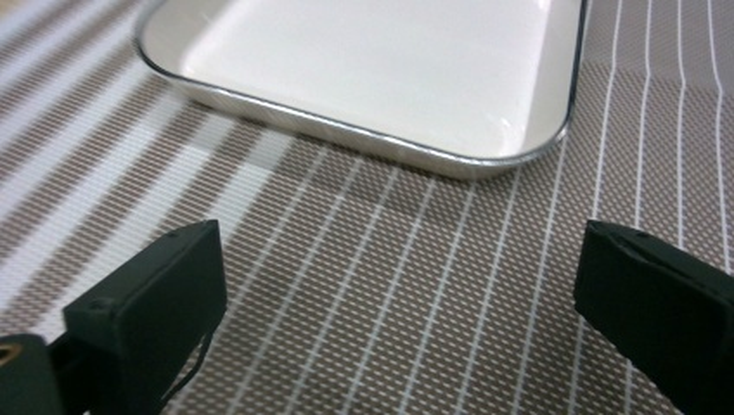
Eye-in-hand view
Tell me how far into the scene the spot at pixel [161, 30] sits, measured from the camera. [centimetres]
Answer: 13.8 cm from the camera.
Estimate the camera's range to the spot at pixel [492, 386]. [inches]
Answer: 3.7 in.
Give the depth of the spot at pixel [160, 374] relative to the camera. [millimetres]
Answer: About 62 mm.
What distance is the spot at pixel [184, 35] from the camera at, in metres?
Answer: 0.148 m or so.
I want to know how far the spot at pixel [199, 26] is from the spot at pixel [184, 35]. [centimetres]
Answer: I get 0.9 cm.
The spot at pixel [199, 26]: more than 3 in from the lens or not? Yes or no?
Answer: Yes
